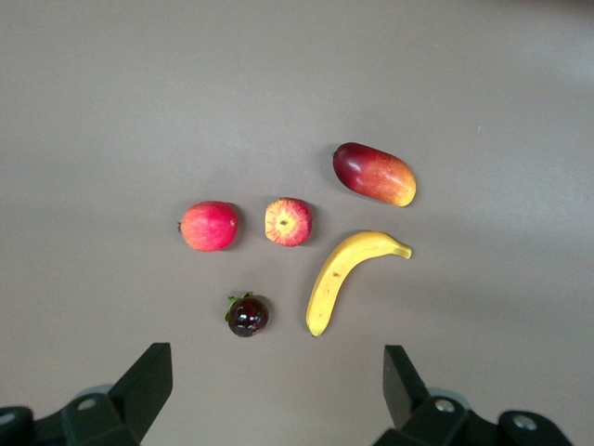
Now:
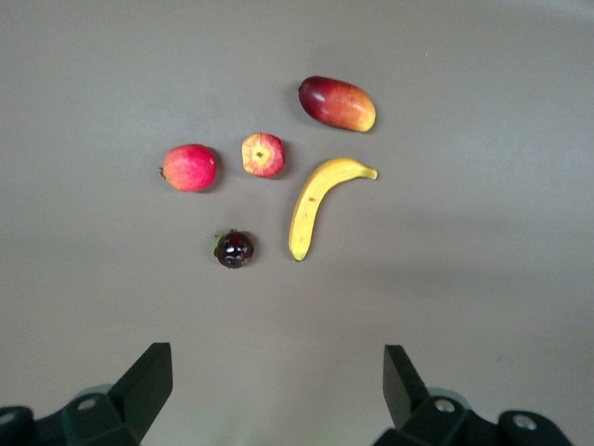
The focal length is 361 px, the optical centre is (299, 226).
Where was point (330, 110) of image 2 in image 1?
[366, 181]
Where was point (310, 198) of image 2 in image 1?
[334, 273]
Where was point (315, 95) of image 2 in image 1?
[350, 163]
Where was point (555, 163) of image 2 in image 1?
out of view
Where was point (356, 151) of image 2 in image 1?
[391, 225]
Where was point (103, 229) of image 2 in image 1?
[114, 276]
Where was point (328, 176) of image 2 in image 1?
[356, 250]
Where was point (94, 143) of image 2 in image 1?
[115, 187]
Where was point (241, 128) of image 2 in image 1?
[269, 187]
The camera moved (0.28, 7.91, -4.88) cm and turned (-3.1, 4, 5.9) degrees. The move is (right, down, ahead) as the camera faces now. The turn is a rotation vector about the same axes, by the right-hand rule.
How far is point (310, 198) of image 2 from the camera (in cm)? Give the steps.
Match in image 1: (334, 273)
Lens distortion: small
With the camera's turn undone = (334, 273) rotated by (3.1, -4, -5.9) degrees = (312, 251)
Disparity in y = 251 − 198 = 53 px
Pixels from centre = 251 − 226 = 25 px
Depth = (focal length × move down − pixels from centre × move ahead) ÷ disparity = (361 × 7.91 − 25 × (-4.88)) ÷ 53 = (2855.51 − (-122)) ÷ 53 = 2977.51 ÷ 53 = 56.2 cm
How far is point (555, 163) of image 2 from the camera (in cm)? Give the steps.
Match in image 1: out of view, so can't triangulate
Depth ≈ 57.5 cm
